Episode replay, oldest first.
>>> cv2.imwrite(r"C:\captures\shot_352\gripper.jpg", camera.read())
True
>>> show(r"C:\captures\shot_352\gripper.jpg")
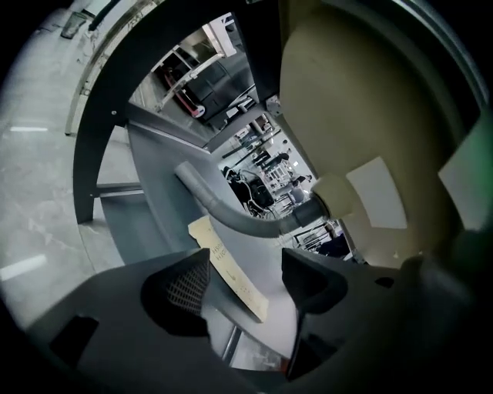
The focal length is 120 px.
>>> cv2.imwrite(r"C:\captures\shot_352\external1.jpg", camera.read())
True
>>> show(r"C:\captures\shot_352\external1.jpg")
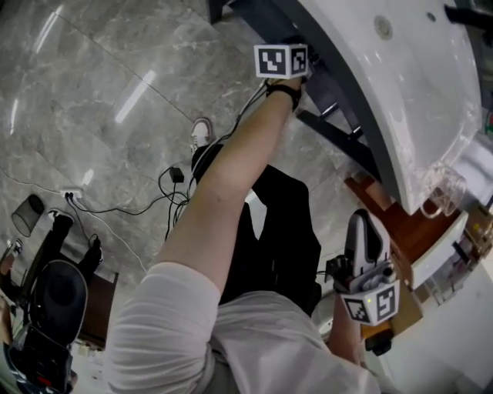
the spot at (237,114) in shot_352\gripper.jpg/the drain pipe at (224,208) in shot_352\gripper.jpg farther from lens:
spot at (237,114) in shot_352\gripper.jpg
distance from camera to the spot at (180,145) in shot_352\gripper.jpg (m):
0.251
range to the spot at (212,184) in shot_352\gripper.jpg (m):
0.301
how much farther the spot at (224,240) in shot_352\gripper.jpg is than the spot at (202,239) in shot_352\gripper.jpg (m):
0.042
